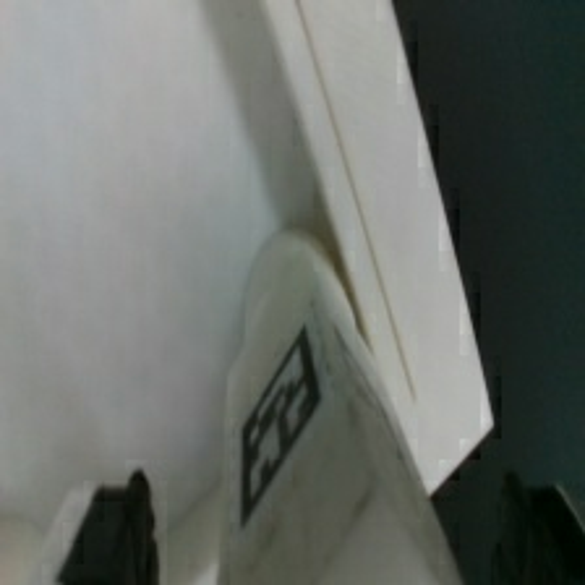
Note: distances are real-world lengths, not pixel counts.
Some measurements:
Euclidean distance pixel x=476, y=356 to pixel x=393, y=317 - 1.1 inches
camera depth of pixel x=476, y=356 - 5.0 inches
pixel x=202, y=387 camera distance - 5.7 inches
